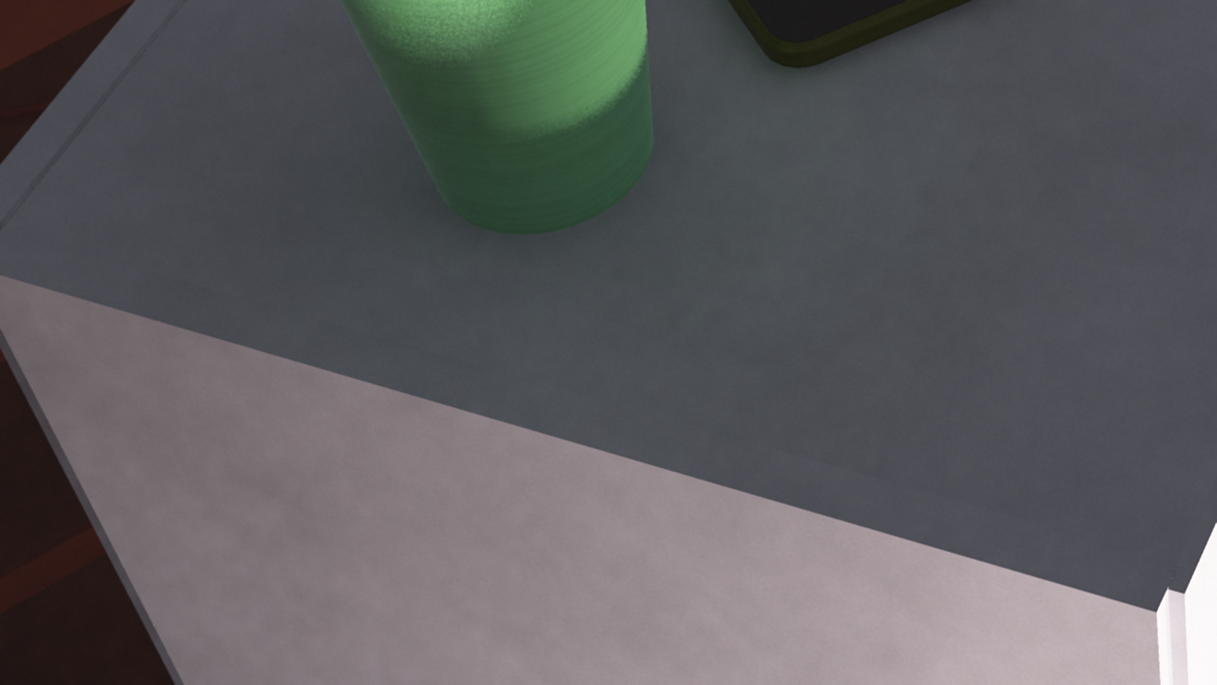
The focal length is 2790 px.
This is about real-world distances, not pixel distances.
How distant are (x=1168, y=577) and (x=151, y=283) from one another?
0.832ft

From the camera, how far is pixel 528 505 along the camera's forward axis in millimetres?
642

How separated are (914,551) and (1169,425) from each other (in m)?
0.060

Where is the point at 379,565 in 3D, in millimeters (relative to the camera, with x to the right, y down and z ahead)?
(-57, 56, 700)

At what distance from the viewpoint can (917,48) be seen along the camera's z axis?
2.211 feet

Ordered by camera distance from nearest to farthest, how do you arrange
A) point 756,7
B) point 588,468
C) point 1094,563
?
1. point 1094,563
2. point 588,468
3. point 756,7

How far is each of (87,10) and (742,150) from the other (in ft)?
8.348

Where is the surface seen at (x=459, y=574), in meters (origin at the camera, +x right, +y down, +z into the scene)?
(-0.036, 0.057, 0.683)

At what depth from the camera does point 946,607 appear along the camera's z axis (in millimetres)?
590

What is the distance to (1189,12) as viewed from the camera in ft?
2.182

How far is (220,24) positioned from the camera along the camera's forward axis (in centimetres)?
72.6

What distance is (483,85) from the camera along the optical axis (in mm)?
611

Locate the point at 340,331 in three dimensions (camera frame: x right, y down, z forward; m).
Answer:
(-0.062, -0.003, 0.646)

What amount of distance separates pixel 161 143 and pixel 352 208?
6.0 centimetres

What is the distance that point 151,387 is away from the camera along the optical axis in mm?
685

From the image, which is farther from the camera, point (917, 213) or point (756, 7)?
point (756, 7)

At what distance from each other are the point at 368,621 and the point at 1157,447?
0.234 meters

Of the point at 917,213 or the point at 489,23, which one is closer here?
the point at 489,23

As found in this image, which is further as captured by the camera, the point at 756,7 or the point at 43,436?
the point at 43,436

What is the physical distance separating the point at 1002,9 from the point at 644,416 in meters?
0.146

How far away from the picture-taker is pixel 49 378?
0.708 m

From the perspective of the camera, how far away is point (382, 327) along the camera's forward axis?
64.5 cm

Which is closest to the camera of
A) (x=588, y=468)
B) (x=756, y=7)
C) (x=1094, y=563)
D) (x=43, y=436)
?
(x=1094, y=563)
